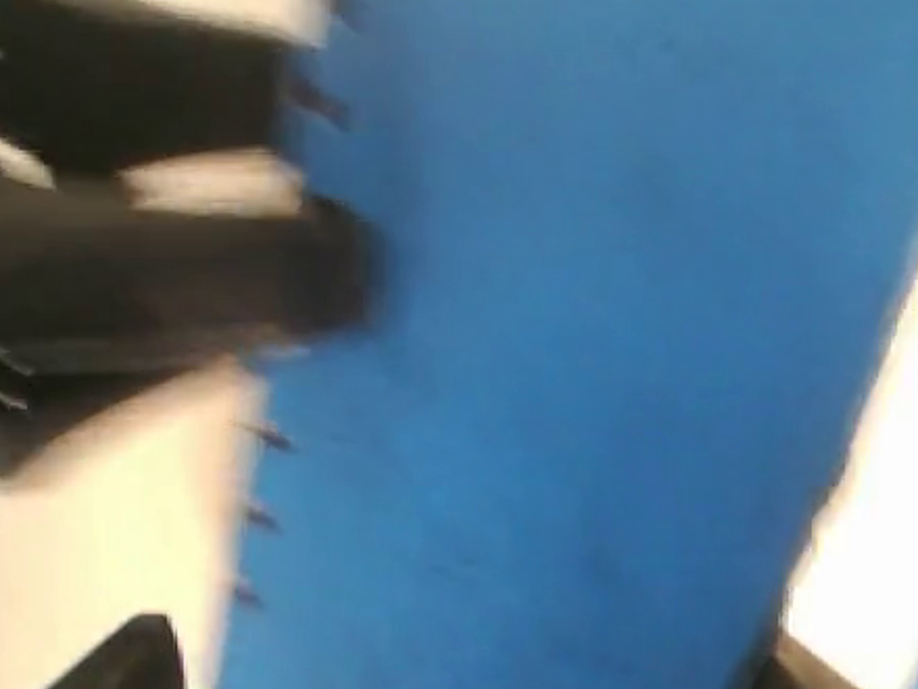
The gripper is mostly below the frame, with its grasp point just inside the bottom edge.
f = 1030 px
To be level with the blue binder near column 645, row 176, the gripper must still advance 0.6 cm.
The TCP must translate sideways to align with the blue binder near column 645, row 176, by 2.2 cm to the right.
